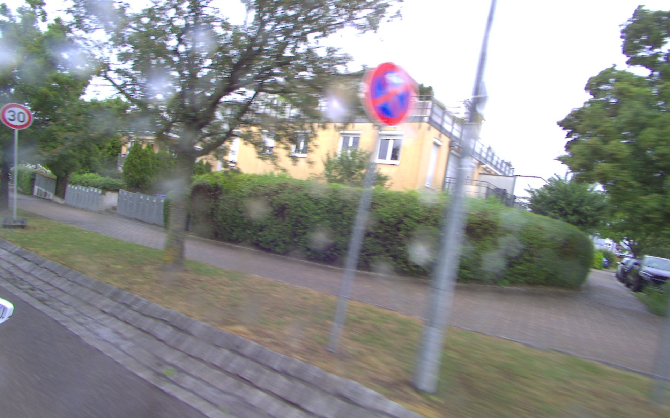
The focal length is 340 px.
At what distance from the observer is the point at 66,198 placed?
23032mm

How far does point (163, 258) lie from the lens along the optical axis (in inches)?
261

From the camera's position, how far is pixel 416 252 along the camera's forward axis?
874 centimetres

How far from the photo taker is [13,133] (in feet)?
31.3

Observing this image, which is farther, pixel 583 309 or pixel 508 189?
pixel 508 189

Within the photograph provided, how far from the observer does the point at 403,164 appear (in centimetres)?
1520

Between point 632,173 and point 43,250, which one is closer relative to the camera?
point 43,250

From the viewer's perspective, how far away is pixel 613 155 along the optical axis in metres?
7.88

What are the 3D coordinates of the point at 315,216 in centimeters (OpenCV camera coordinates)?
(-59, -5, 969)

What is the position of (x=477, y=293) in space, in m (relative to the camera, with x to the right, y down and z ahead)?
(3.21, 1.64, 7.81)

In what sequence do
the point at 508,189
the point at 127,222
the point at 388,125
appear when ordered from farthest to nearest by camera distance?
1. the point at 508,189
2. the point at 127,222
3. the point at 388,125

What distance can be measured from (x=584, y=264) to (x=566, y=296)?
2.23 m

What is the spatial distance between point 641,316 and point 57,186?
31403 mm

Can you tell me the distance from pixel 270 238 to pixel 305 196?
1829mm

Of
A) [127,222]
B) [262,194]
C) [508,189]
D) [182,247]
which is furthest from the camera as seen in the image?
[508,189]

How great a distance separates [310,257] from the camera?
10.2m

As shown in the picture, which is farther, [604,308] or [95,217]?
[95,217]

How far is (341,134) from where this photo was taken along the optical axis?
5339 millimetres

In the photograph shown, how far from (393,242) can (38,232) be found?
29.0ft

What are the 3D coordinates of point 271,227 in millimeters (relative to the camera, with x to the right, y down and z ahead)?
(-2013, 272, 10712)

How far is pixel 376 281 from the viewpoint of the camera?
8179mm

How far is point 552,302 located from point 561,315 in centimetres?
127

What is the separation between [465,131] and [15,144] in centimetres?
1228
